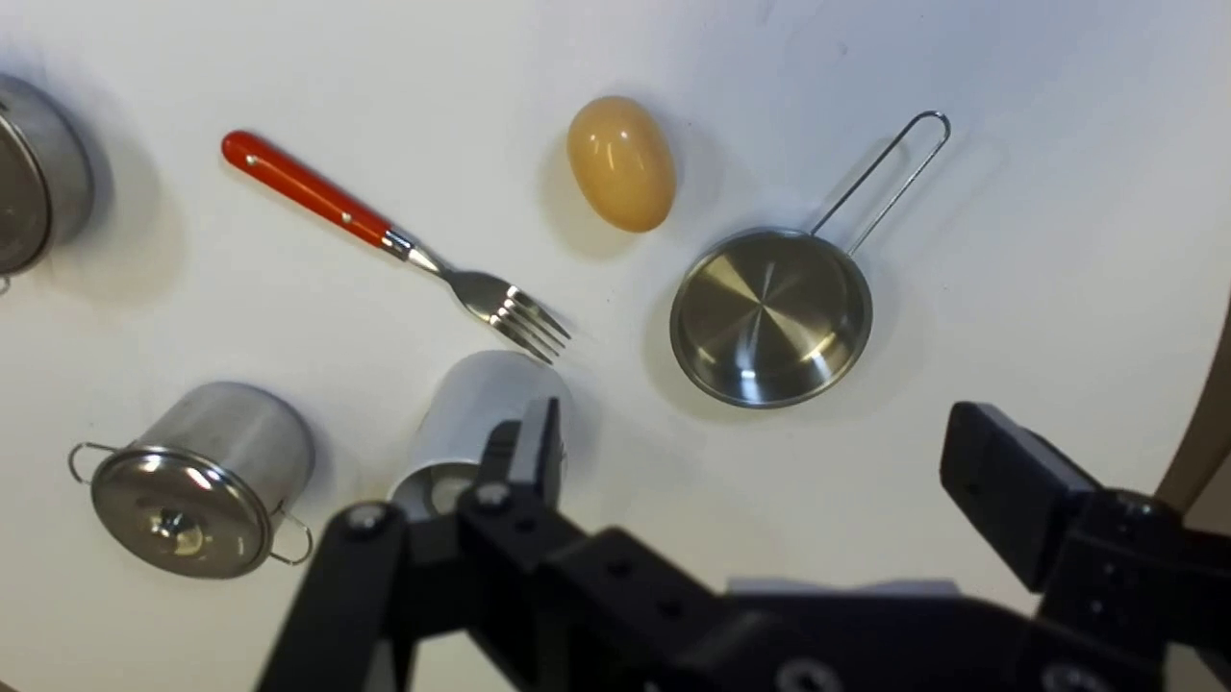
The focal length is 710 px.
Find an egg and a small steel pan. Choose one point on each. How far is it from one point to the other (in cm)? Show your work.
Egg: at (621, 161), depth ≈ 30.6 cm
Small steel pan: at (771, 308), depth ≈ 35.0 cm
Difference across the image ≈ 9.7 cm
Depth difference = 35.0 - 30.6 = 4.4 cm
Total distance = sqrt(difference across the image^2 + depth difference^2) = sqrt(9.7^2 + 4.4^2) = 10.7 cm
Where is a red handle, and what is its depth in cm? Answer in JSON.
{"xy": [250, 152], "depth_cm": 33.8}
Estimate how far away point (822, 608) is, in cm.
9.4
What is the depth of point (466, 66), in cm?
32.4
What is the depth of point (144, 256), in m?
0.377
